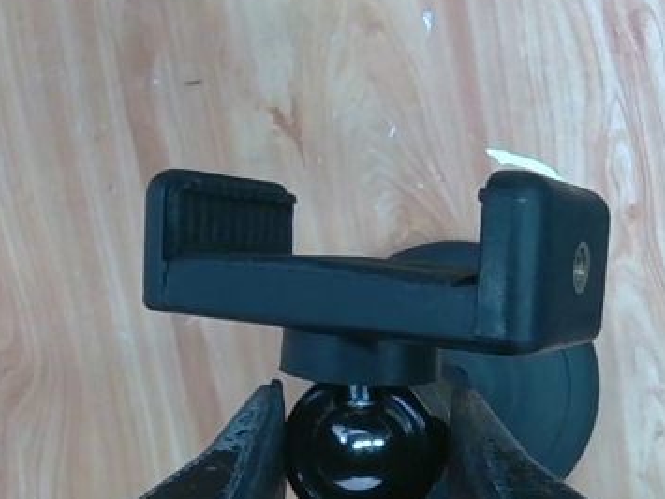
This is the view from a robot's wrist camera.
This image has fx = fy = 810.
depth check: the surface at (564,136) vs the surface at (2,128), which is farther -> the surface at (2,128)
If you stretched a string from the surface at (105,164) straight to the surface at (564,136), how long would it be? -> approximately 19.7 cm
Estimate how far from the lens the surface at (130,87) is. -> approximately 36.4 cm
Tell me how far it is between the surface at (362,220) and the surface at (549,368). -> approximately 9.7 cm
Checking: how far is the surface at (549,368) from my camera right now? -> approximately 30.5 cm
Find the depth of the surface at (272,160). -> approximately 34.8 cm
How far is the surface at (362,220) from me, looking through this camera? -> approximately 33.8 cm
